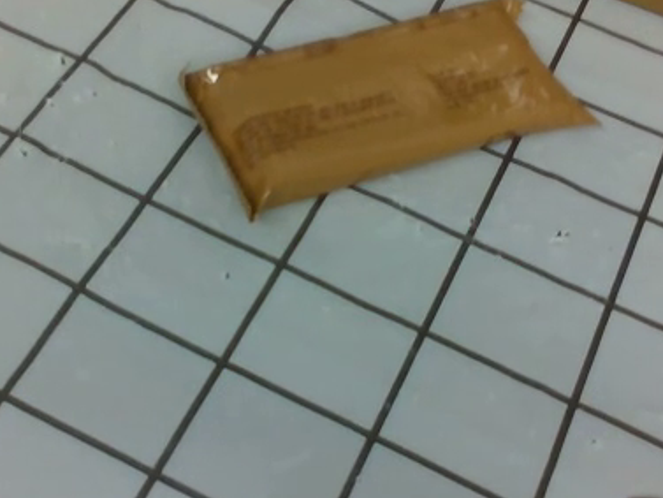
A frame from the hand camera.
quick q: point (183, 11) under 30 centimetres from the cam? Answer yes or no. No.
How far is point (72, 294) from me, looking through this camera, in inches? 12.0 inches.
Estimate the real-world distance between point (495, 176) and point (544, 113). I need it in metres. 0.029 metres.
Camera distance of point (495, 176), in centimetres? 35.7 centimetres.
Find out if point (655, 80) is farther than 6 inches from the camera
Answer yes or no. Yes.
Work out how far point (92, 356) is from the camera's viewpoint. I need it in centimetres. 29.3 centimetres.
